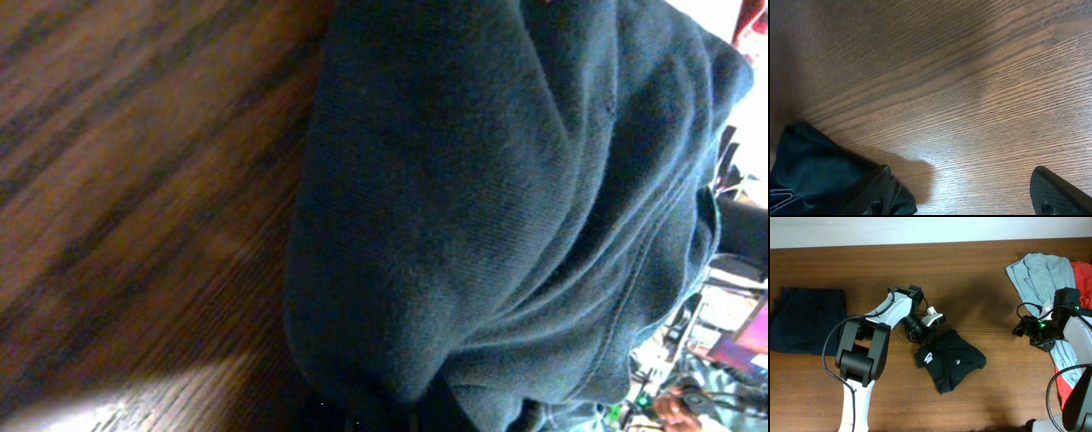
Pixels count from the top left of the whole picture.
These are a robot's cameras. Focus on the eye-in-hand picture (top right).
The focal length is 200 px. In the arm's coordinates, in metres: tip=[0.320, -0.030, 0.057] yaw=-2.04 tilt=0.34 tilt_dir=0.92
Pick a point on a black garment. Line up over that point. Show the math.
Black garment: at (806, 168)
Spot straight below the gripper: (991, 117)
Gap right in the picture ≈ -0.207 m
Gap up in the picture ≈ -0.089 m
Picture right, in the arm's axes = (cos(yaw), sin(yaw)) = (cos(-2.04), sin(-2.04)) = (-0.452, -0.892)
Picture up, in the arm's axes = (-sin(yaw), cos(yaw)) = (0.892, -0.452)
Move = gap right · picture right + gap up · picture up = -0.207 · (-0.452, -0.892) + (-0.089) · (0.892, -0.452) = (0.014, 0.225) m
Goal = tip + move = (0.320, -0.030) + (0.014, 0.225) = (0.334, 0.195) m
Length of the move = √(0.014² + 0.225²) = 0.225 m
Already lined up (within 0.02 m)? 0.225 ≥ 0.02, so no
